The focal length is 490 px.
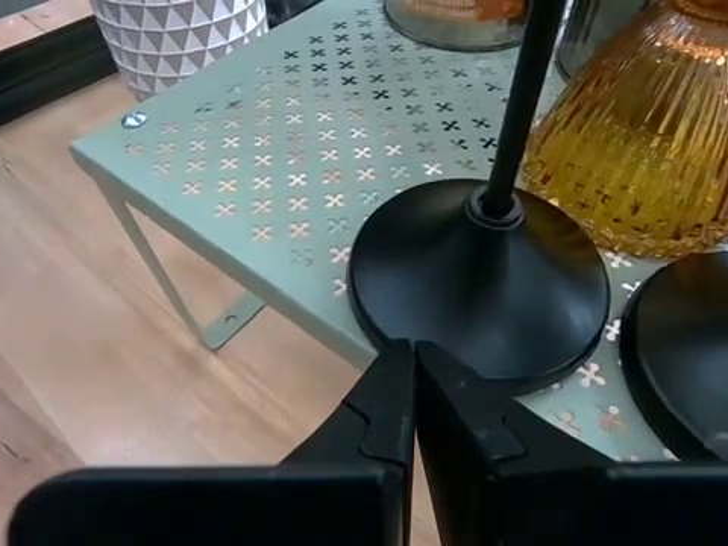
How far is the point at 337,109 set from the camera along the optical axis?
193mm

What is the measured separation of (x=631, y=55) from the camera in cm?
12.9

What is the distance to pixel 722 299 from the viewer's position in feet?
0.38

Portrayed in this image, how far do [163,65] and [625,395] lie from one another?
1.303 feet

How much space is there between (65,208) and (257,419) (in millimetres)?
225

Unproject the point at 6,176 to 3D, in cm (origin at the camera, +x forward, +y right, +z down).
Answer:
(38.3, -27.5, -7.4)

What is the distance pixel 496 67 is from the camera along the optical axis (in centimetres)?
20.9

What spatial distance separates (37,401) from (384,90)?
0.24 metres

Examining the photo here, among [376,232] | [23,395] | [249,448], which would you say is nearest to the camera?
[376,232]

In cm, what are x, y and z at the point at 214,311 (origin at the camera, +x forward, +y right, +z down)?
(29.9, -9.0, 2.3)

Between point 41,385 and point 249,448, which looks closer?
point 249,448

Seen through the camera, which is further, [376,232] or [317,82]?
[317,82]

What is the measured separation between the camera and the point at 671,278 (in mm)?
123

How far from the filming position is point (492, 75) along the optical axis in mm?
207

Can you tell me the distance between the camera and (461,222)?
12.0 cm

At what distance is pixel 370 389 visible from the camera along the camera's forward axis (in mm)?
79

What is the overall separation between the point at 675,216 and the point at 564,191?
0.03 metres

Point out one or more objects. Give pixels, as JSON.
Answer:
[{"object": "amber glass holder", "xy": [668, 123]}]
